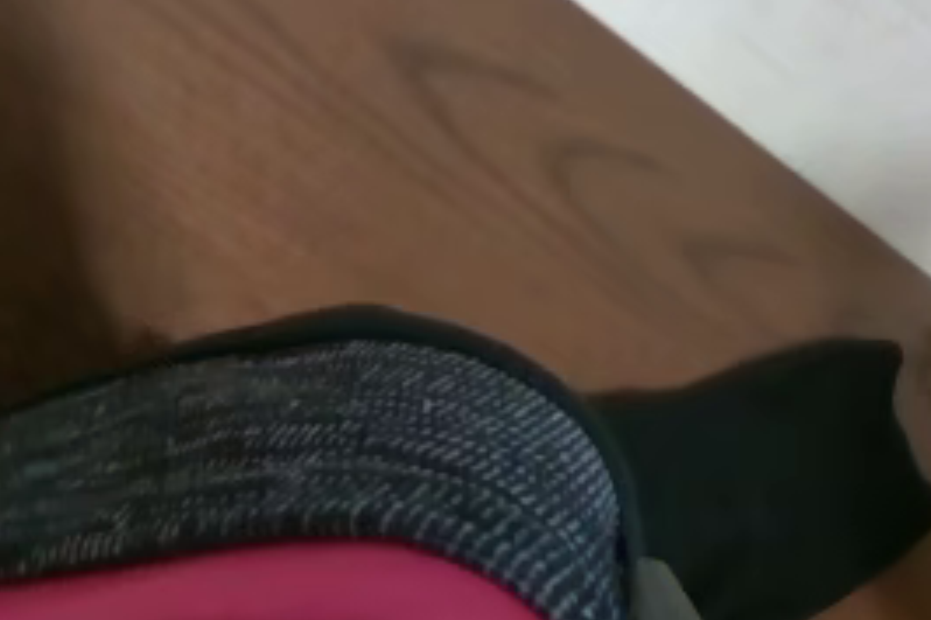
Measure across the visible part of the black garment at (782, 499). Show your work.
Real size ≈ 13.5 cm
Edges: (744, 364), (815, 613)
Size in the image = √((815 − 744)² + (613 − 364)²) = 259 px
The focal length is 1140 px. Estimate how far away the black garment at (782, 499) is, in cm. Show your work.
Distance from the camera = focal length × real size ÷ size in the image = 1140 × 13.5 ÷ 259 = 59.4 cm
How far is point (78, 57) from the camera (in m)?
0.40
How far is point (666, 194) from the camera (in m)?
0.62
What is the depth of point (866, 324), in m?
0.73
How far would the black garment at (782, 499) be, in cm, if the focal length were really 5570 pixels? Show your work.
Distance from the camera = focal length × real size ÷ size in the image = 5570 × 13.5 ÷ 259 = 290.3 cm
